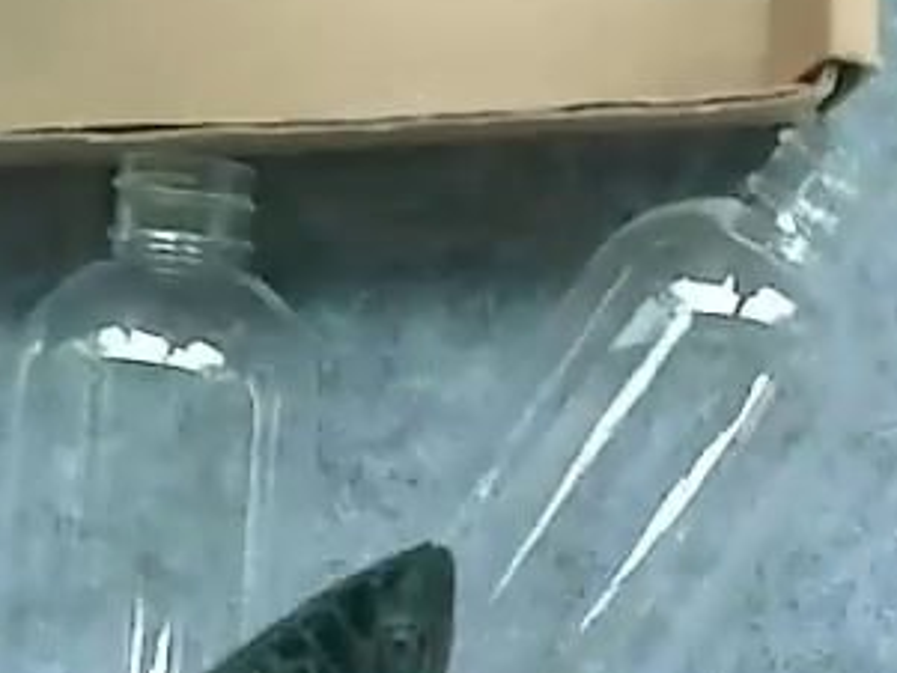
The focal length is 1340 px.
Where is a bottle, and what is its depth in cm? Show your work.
Pixel: (108, 543)
Edge pixels: (8, 505), (272, 526)
Size in the image = √((272 - 8)² + (526 - 505)²) = 265 px
Physical size ≈ 4.2 cm
Depth = focal length × physical size / size in the image = 1340 × 4.2 / 265 = 21.2 cm
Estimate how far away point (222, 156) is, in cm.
18.7
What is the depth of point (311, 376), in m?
0.208
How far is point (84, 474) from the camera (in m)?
0.210
